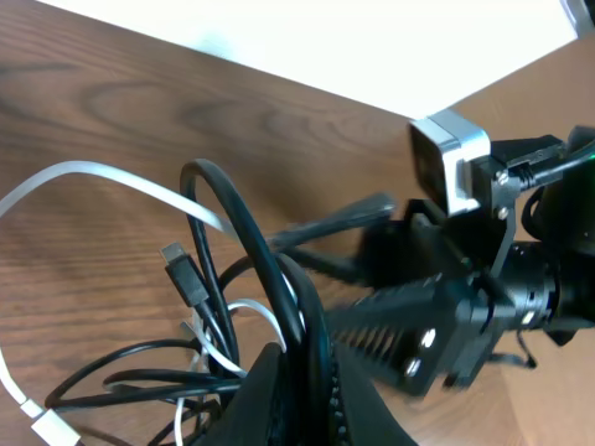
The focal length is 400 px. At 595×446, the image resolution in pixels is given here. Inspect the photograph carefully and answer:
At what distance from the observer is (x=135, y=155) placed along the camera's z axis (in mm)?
420

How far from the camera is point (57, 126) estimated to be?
373 mm

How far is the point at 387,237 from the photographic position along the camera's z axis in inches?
9.77

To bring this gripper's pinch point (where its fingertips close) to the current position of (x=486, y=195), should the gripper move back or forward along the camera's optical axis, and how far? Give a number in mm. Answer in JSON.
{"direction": "forward", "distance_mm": 83}

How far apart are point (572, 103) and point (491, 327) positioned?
794 millimetres

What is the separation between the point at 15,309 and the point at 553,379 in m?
0.963

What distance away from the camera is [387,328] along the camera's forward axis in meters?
0.184

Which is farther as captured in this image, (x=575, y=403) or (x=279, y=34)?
(x=575, y=403)

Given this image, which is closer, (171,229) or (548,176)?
(548,176)

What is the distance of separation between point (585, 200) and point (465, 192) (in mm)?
75

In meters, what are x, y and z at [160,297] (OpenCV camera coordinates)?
(-0.132, 0.073, 0.392)

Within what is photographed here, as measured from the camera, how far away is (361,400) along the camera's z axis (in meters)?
0.067

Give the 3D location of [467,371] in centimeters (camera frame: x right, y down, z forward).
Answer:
(8.7, 7.6, 20.2)

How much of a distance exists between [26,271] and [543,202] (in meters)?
0.371

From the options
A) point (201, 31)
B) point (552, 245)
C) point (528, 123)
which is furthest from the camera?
point (528, 123)

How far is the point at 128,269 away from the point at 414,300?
0.289m

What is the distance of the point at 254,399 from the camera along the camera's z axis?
6.6cm

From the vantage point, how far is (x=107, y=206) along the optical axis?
15.07 inches

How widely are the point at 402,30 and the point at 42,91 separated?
1.598 feet

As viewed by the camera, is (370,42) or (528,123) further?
(528,123)

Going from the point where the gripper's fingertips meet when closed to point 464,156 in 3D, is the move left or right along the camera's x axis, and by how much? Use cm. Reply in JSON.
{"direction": "right", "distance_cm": 7.2}

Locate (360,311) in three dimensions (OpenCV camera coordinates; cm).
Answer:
(2.8, 4.0, 18.0)

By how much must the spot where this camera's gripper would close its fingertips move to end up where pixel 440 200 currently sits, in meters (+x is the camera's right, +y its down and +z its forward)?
(0.069, -0.045, 0.101)

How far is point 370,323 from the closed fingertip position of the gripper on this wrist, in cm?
9.0

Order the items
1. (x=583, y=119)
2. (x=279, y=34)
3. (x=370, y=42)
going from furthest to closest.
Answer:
(x=583, y=119), (x=370, y=42), (x=279, y=34)

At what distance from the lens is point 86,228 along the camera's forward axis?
0.363 m

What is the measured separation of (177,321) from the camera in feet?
1.303
